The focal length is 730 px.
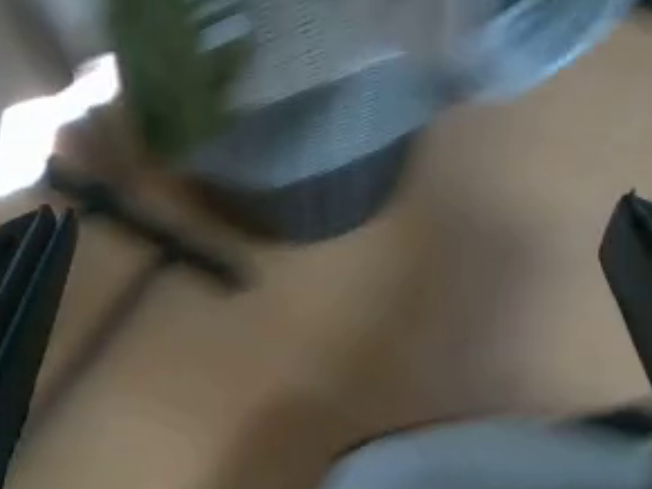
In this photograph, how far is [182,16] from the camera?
0.644 metres

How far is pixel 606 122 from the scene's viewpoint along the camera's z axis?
3.687 feet

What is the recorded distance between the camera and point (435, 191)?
1.090m

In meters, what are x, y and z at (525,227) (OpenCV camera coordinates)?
(0.277, -0.023, 1.046)

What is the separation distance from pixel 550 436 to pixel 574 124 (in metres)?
0.626

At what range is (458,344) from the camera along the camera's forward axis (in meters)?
0.973

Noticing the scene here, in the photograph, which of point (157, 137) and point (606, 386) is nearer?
point (157, 137)

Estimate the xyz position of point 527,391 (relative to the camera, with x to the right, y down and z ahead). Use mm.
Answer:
(253, 186, 940)

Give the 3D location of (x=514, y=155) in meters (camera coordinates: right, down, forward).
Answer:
(0.277, -0.130, 1.109)

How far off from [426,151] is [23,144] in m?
0.640

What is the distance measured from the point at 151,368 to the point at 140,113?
1.341 feet

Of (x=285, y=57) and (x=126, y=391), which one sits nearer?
(x=285, y=57)

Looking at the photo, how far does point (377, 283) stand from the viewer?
103.2cm

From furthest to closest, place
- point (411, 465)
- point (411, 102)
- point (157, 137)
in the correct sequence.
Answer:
1. point (411, 102)
2. point (157, 137)
3. point (411, 465)

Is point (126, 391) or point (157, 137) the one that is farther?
point (126, 391)

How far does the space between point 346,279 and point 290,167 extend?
8.01 inches

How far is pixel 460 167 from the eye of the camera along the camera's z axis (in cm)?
110.8

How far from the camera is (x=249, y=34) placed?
0.673 metres

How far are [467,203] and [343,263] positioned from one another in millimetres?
199

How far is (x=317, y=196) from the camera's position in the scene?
3.218 feet

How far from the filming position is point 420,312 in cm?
100.2

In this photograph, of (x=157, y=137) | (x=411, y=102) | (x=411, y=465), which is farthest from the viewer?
(x=411, y=102)

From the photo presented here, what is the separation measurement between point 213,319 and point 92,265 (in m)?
0.209
